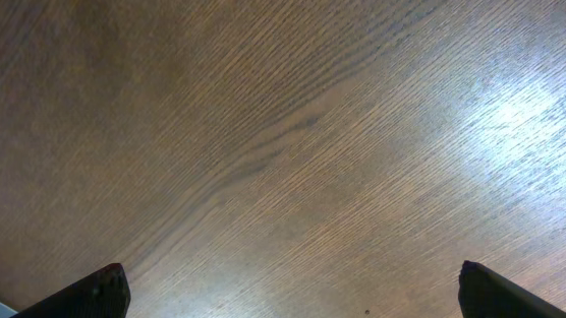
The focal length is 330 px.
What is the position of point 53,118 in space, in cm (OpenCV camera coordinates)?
(-16.5, -2.9, 23.7)

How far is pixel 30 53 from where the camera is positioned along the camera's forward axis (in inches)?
8.64

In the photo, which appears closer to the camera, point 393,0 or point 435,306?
point 393,0

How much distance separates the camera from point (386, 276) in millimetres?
281

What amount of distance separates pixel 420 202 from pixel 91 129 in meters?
0.250

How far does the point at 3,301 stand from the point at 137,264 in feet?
0.491

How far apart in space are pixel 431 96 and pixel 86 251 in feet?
0.995

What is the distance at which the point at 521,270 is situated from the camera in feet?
0.891

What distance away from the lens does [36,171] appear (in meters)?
0.256

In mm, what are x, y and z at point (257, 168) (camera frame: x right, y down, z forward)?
(-19, 7, 245)

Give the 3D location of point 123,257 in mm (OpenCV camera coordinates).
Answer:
(-138, 86, 286)

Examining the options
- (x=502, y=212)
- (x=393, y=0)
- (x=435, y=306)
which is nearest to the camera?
(x=393, y=0)

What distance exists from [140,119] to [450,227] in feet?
0.812

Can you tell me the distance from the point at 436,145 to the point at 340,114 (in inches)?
2.83

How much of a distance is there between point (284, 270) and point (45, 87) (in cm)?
22.7

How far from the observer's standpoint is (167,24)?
208mm

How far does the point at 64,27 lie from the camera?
21.2 cm

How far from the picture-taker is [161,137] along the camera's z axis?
239mm

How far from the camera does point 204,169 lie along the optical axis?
24.7cm

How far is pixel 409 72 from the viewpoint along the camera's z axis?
0.212 meters

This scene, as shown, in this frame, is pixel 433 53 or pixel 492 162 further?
pixel 492 162

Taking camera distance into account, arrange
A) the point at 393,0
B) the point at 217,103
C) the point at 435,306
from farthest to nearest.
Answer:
the point at 435,306, the point at 217,103, the point at 393,0

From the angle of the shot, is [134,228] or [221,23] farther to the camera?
[134,228]
